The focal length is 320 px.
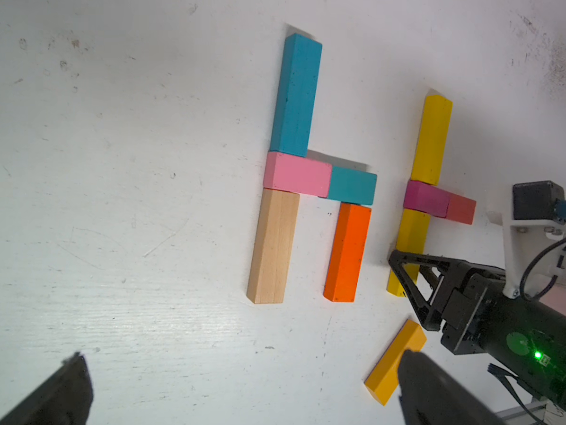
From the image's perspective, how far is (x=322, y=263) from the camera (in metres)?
0.317

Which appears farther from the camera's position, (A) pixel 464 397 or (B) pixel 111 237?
(B) pixel 111 237

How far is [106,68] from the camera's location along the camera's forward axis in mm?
188

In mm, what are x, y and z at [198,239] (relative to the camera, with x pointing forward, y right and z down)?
(242, -67, 19)

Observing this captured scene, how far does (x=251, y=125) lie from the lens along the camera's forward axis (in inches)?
9.90

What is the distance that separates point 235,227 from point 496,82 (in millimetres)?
408

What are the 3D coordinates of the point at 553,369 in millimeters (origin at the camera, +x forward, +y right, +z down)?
(261, 194, 105)

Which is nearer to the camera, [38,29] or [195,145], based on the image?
[38,29]

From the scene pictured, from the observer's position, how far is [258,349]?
0.290 metres

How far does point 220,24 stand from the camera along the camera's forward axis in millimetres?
224

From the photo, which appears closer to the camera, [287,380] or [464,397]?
[464,397]

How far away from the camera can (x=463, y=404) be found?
0.079 meters

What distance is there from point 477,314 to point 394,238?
0.336ft

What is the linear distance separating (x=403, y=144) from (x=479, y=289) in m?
0.149

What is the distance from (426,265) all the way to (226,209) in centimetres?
22.5

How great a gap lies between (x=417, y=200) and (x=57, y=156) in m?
0.337

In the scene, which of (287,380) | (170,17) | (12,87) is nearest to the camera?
(12,87)

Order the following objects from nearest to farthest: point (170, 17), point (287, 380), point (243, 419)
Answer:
point (170, 17) → point (243, 419) → point (287, 380)

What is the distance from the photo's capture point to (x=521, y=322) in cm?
28.5

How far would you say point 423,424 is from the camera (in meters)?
0.094

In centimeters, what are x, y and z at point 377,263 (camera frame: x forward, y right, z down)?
(36.2, 10.0, 5.0)

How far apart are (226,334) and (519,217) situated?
26.8 cm

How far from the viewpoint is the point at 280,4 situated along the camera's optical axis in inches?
9.79
